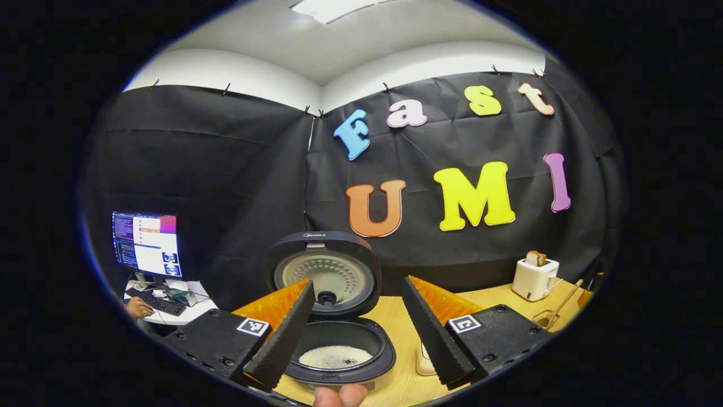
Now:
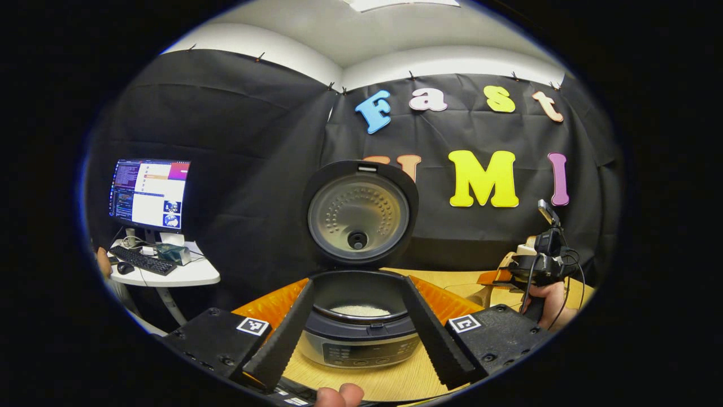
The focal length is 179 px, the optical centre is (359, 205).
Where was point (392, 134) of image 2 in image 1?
[373, 158]
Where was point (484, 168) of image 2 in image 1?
[474, 185]
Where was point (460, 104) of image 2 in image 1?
[440, 113]
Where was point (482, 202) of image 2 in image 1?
[475, 223]
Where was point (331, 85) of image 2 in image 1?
[307, 109]
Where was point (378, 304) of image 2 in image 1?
[361, 349]
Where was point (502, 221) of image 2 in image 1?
[498, 239]
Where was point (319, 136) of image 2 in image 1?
[301, 168]
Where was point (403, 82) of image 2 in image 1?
[379, 97]
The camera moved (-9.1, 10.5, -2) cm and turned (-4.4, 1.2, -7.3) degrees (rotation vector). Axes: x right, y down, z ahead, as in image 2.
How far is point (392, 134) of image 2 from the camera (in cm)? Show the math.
Same point in image 1: (373, 158)
Lens distortion: too large to triangulate
Depth by eye ≈ 91.5 cm
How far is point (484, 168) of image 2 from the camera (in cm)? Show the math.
Same point in image 1: (474, 185)
Lens distortion: too large to triangulate
Depth by eye ≈ 64.7 cm
